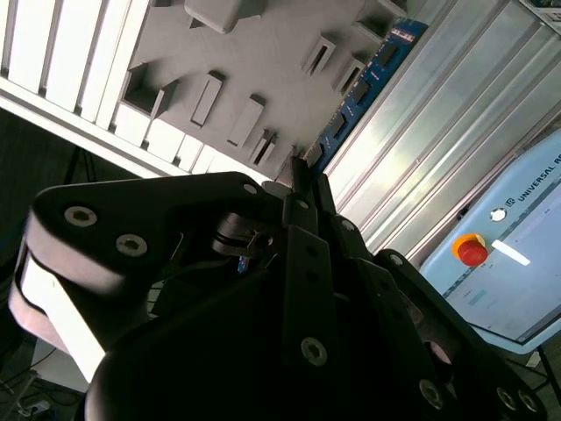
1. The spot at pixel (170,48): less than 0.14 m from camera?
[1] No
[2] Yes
[1] No
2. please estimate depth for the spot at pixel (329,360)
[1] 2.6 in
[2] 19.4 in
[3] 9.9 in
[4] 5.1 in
[1] 2.6 in
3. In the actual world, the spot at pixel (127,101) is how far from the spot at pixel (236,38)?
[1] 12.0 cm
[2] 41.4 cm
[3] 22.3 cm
[1] 12.0 cm
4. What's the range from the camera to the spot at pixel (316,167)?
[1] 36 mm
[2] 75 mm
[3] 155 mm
[3] 155 mm
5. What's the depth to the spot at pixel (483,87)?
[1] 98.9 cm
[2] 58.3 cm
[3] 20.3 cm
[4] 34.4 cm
[4] 34.4 cm
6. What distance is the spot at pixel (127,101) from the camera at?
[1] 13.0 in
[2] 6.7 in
[1] 13.0 in
